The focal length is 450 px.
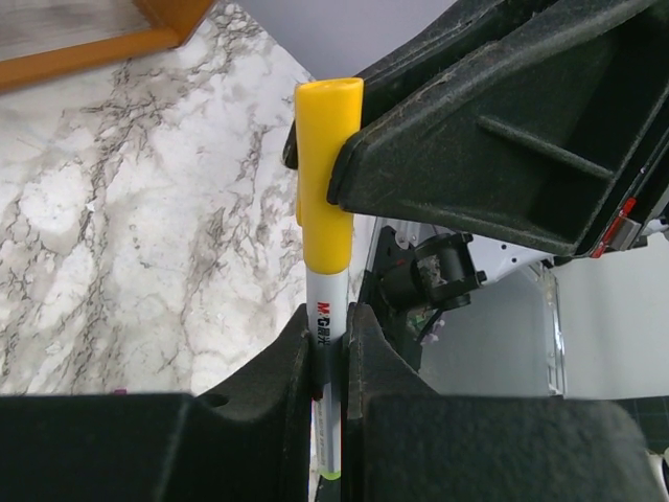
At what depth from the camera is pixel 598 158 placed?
11.7 centimetres

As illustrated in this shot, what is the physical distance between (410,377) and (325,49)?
684 mm

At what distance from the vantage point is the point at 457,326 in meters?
0.718

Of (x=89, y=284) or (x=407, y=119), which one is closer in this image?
(x=407, y=119)

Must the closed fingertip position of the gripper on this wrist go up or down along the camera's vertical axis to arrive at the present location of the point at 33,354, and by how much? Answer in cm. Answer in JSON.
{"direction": "down", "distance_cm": 5.4}

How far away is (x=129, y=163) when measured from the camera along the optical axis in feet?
1.423

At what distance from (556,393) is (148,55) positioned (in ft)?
2.920

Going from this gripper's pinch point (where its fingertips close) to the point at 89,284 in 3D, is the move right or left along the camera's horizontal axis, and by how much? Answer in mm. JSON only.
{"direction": "left", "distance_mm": 198}

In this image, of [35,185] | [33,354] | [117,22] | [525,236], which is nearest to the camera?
[525,236]

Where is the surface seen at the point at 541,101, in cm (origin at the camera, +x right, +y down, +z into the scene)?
(5.0, -3.6, 10.6)

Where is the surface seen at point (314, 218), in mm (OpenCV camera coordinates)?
(-4, -7, 96)

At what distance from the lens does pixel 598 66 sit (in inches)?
4.38

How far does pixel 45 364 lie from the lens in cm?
33.8

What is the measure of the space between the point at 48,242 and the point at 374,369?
14.36 inches

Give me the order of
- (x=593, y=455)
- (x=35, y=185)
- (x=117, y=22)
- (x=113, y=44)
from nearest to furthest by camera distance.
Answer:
(x=593, y=455) → (x=35, y=185) → (x=113, y=44) → (x=117, y=22)

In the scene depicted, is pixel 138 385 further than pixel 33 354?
Yes

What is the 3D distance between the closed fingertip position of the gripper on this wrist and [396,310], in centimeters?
46.4

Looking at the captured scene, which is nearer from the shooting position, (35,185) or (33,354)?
(33,354)

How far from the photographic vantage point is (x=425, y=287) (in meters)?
0.531

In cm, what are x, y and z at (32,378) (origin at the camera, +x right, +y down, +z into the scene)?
(-21.5, 9.1, 33.0)

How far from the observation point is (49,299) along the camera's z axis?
13.91 inches

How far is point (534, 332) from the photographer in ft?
3.001

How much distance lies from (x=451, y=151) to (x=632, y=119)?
5.4cm

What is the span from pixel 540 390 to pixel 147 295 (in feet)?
2.457

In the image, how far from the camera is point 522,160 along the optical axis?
0.113 metres

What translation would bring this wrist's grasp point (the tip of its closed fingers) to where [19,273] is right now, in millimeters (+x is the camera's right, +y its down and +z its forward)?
(-234, -3, 197)

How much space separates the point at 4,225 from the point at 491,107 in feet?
1.243
